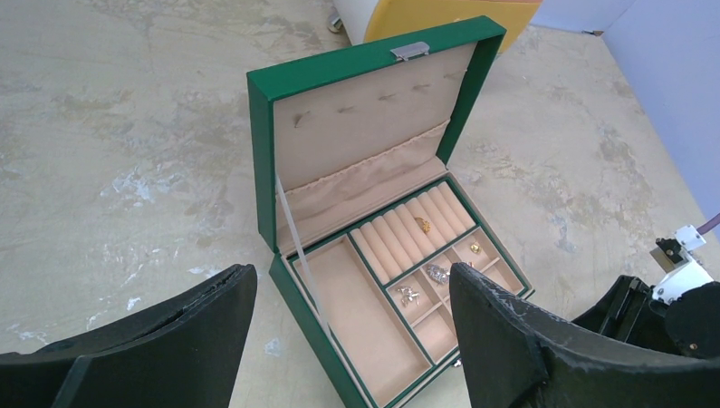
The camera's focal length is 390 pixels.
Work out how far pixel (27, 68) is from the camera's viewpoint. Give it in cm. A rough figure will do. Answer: 42 centimetres
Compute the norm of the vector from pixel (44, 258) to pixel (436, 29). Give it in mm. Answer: 390 millimetres
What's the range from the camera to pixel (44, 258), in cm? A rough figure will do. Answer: 35 centimetres
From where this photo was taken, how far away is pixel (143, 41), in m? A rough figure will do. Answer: 0.48 metres
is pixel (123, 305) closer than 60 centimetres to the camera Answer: yes
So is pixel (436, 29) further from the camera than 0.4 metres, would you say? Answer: no
